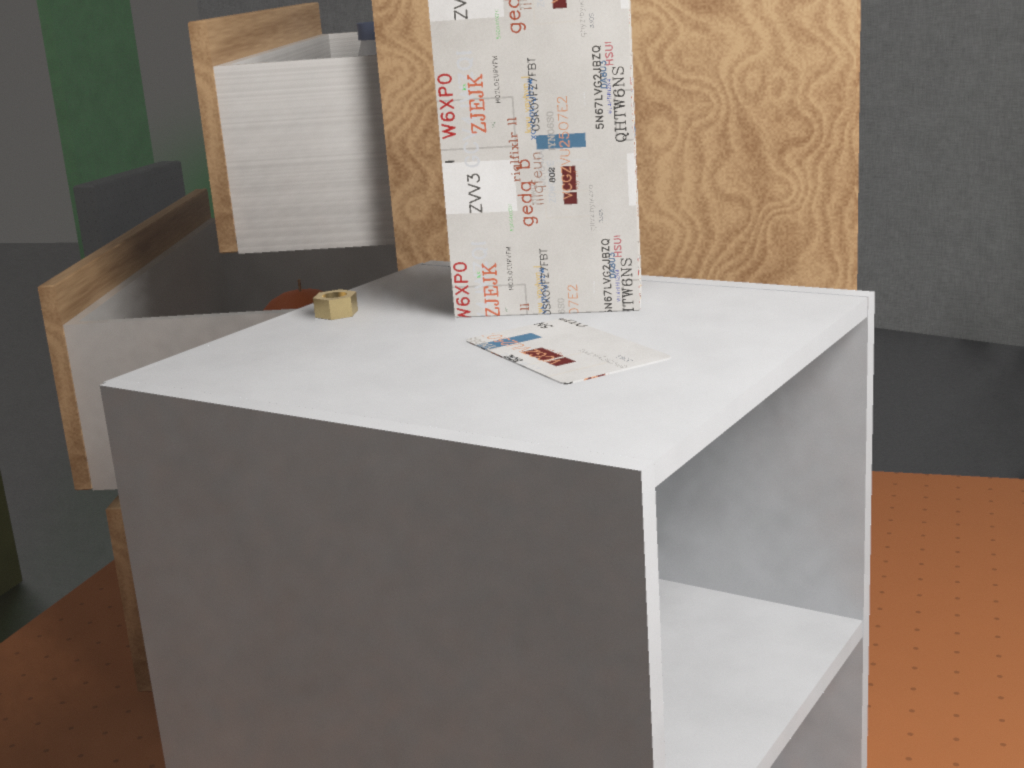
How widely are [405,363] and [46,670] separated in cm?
62.8

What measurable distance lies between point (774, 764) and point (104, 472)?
50.2cm

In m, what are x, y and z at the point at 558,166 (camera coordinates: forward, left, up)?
(0.603, -0.021, 0.101)

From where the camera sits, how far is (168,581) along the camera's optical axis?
57.8 cm

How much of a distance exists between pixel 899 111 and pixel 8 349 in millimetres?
3191

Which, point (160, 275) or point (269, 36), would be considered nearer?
point (269, 36)

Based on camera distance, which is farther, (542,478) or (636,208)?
(636,208)

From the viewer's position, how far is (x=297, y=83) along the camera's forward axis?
83.7 cm

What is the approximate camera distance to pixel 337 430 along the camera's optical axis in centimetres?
49.5

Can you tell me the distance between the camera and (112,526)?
3.071 feet

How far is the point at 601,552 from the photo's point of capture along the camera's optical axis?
0.445m

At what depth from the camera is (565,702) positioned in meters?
0.474

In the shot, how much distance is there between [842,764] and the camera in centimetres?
70.0

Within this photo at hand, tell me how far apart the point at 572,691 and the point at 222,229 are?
49.8cm

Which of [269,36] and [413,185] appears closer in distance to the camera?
[413,185]

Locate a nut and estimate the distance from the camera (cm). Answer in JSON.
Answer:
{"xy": [335, 304], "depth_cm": 64.3}

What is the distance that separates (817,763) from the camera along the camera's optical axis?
0.709 metres

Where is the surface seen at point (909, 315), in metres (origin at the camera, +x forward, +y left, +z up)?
(4.162, -1.268, 0.218)
